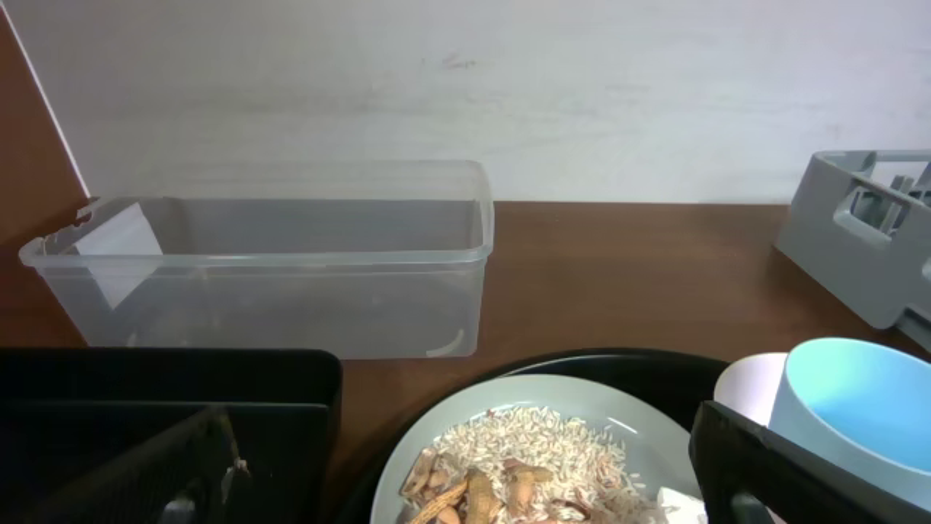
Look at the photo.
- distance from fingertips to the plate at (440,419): 8.1 in
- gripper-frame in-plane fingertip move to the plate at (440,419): left by 0.6 in / down by 5.6 in
